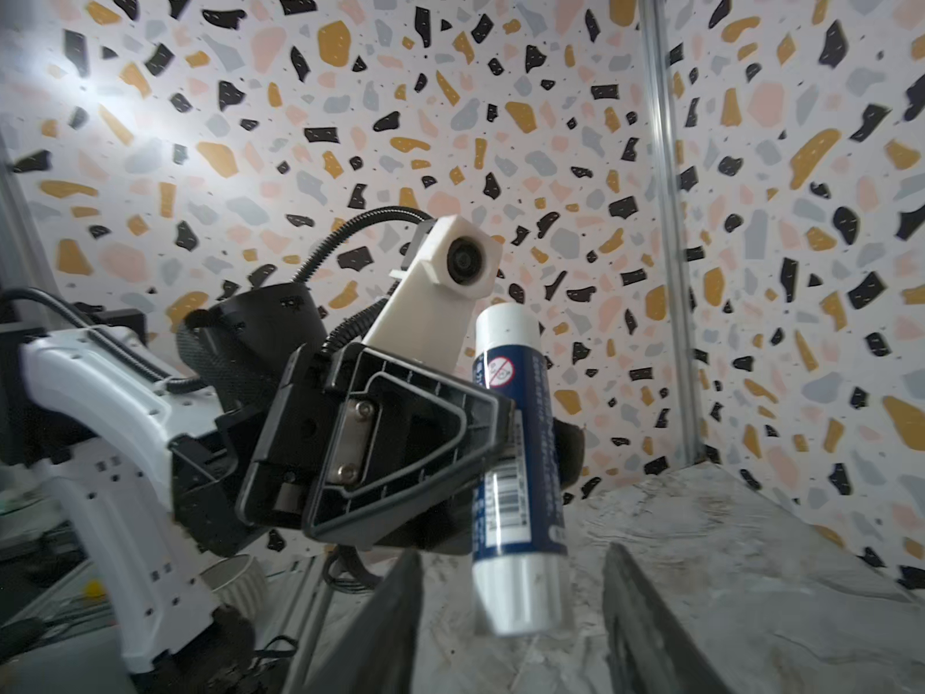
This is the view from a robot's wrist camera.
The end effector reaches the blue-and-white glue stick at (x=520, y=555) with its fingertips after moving 0.003 metres right, 0.004 metres up and 0.000 metres back.
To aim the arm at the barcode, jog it 0.001 metres left and 0.012 metres up.
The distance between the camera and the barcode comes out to 0.102 metres.
